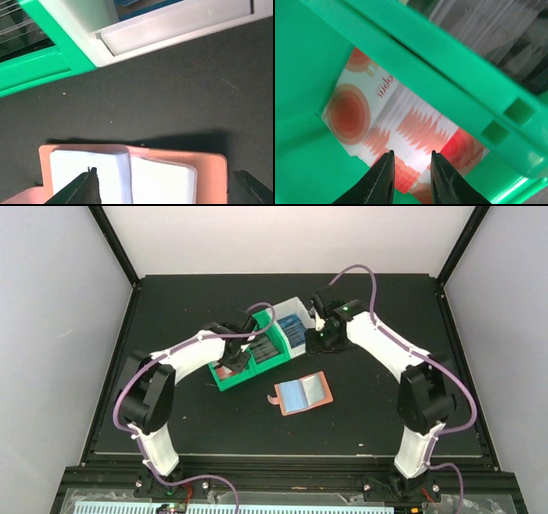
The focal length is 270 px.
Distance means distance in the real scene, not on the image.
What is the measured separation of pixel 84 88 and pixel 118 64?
36 millimetres

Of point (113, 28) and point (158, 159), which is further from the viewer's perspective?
point (158, 159)

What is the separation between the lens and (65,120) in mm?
236

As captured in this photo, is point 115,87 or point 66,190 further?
point 115,87

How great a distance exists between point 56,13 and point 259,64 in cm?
13.7

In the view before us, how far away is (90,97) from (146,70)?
0.053 meters

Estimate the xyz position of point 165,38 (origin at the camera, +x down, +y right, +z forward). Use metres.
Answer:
(-0.040, 0.018, 0.167)

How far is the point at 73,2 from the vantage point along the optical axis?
149 mm

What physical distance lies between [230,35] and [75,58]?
0.109 meters

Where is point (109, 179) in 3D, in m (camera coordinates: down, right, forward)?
(0.061, -0.021, 0.219)

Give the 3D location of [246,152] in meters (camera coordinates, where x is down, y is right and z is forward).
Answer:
(0.038, 0.083, 0.197)

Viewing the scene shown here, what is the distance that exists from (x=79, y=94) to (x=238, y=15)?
0.138m

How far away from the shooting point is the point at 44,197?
0.820 ft

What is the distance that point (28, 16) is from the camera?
21.4 centimetres

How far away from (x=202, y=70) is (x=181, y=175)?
7.8cm

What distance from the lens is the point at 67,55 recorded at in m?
0.175

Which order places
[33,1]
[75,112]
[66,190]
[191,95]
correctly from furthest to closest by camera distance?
1. [75,112]
2. [191,95]
3. [33,1]
4. [66,190]

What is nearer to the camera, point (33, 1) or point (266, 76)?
point (33, 1)

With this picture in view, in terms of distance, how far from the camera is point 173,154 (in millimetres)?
202

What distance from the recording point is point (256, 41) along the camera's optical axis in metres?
0.181

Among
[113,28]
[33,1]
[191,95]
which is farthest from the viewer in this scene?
[191,95]

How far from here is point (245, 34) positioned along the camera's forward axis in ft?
0.598

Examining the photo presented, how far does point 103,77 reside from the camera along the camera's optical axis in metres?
0.219
